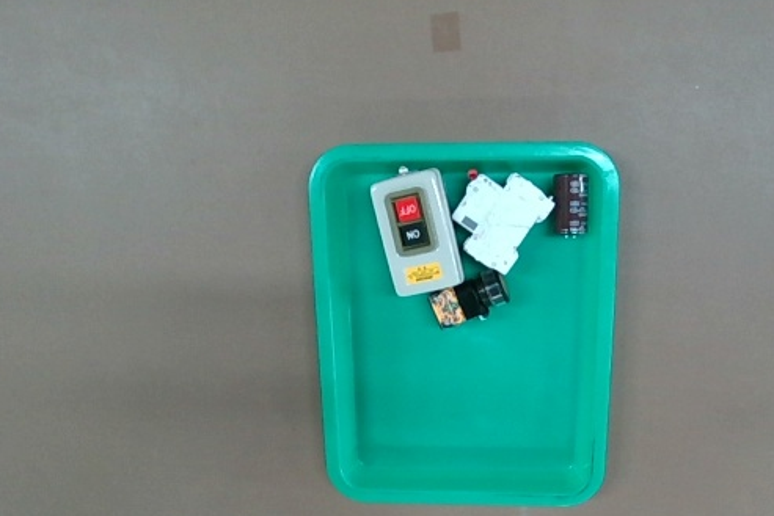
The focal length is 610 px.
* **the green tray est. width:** 10.4 inches
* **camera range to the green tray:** 23.2 inches
